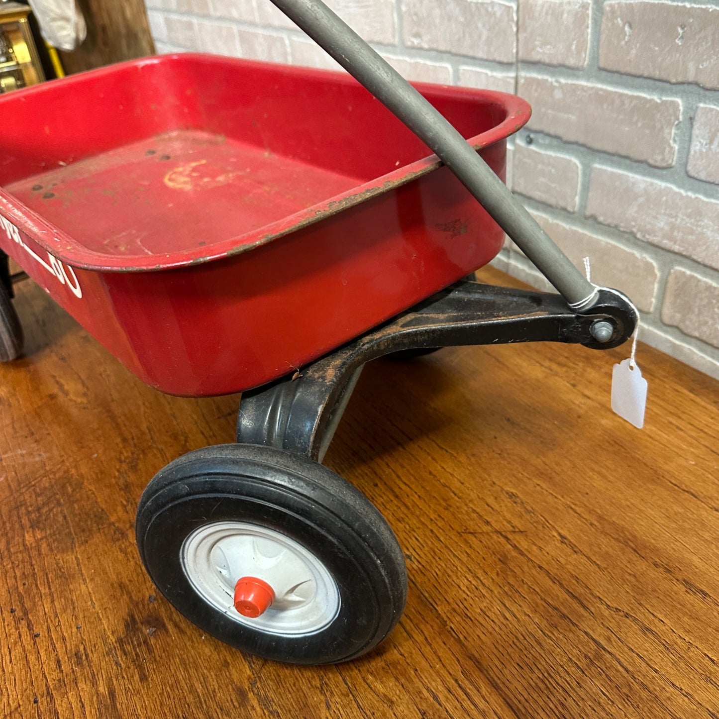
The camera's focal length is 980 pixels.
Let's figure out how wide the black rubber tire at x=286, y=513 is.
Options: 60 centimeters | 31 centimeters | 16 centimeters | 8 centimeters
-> 16 centimeters
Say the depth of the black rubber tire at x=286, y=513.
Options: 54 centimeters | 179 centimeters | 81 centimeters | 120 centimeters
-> 54 centimeters
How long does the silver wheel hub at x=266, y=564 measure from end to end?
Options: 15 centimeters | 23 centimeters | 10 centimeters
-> 10 centimeters
